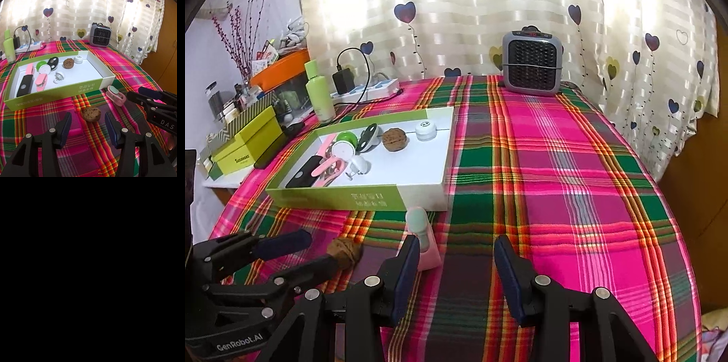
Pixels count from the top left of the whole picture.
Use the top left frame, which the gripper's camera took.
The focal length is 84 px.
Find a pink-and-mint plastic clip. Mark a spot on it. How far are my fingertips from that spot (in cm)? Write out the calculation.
Where the fingertips would meet: pixel (88, 114), depth: about 13.1 cm
Pink-and-mint plastic clip: pixel (115, 95), depth: about 16.6 cm
Ahead = object depth - fingertip depth = 16.6 - 13.1 = 3.5 cm
Right of the fingertips: about 5.6 cm
Down from the fingertips: about -2.9 cm
Straight-line distance = sqrt(ahead^2 + right^2 + down^2) = sqrt(3.5^2 + 5.6^2 + (-2.9)^2) = 7.2 cm
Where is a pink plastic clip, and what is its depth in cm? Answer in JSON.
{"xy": [41, 81], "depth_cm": 15.1}
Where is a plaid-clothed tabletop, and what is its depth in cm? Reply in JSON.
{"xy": [40, 120], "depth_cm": 12.5}
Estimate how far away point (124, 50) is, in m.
0.678
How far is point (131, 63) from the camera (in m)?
0.351
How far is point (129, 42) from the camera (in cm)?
68.0
